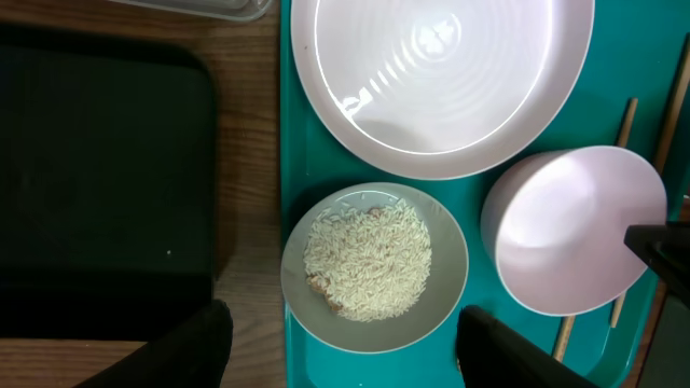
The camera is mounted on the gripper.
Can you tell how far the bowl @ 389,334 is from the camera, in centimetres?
About 24.7cm.
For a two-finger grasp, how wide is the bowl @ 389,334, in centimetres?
Probably around 12.0cm.
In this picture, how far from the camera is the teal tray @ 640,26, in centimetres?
That's 24.1cm.
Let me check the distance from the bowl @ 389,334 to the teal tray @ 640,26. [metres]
~0.278m
